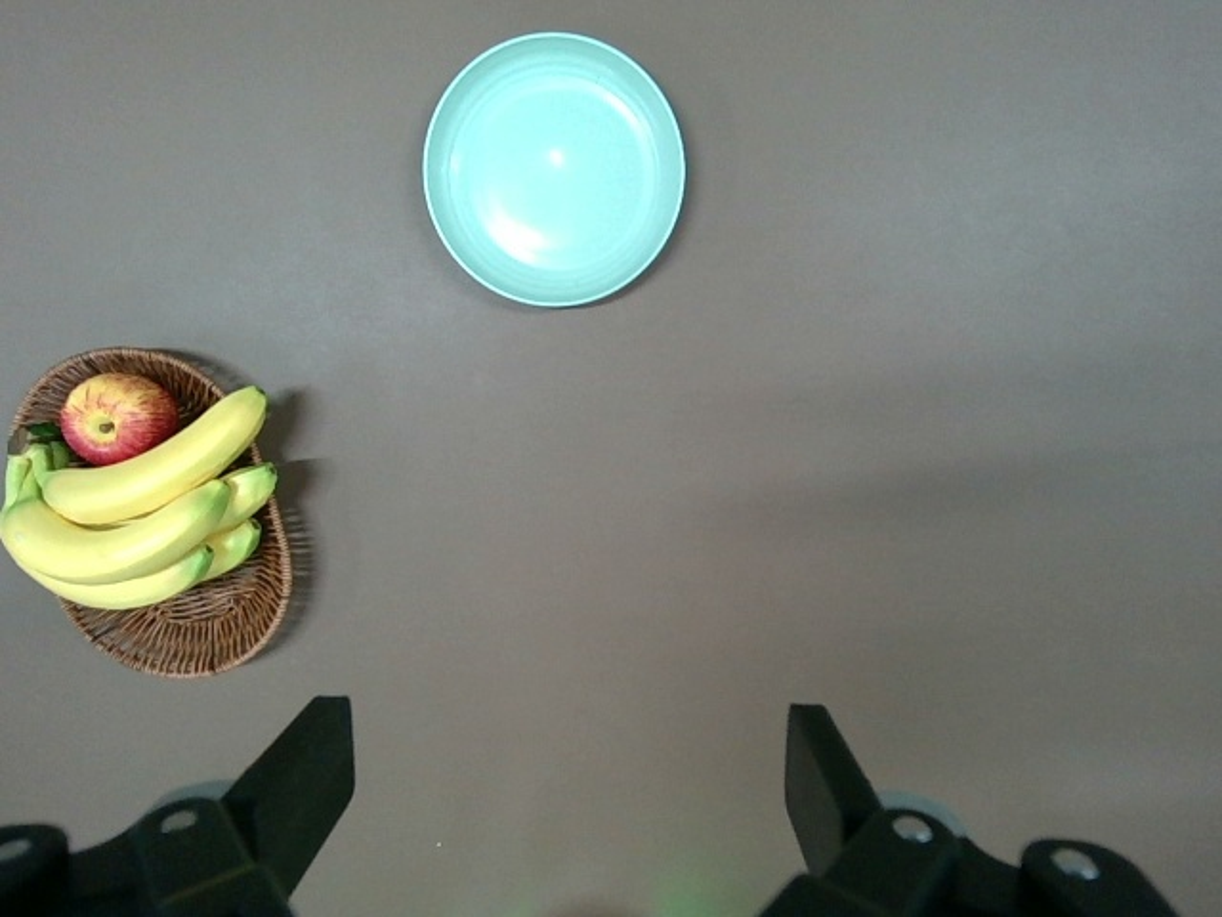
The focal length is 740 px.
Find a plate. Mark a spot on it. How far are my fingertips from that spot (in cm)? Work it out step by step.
Where the fingertips would meet: pixel (570, 746), depth ≈ 16.4 cm
Plate: pixel (554, 144), depth ≈ 57.2 cm
Ahead = object depth - fingertip depth = 57.2 - 16.4 = 40.8 cm
Right of the fingertips ≈ -3.8 cm
Down from the fingertips ≈ -31.2 cm
Straight-line distance = √(ahead² + right² + down²) = √(40.8² + (-3.8)² + (-31.2)²) = 51.5 cm
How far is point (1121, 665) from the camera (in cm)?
65.2
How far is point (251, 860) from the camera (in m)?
0.10
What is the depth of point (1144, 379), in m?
0.61
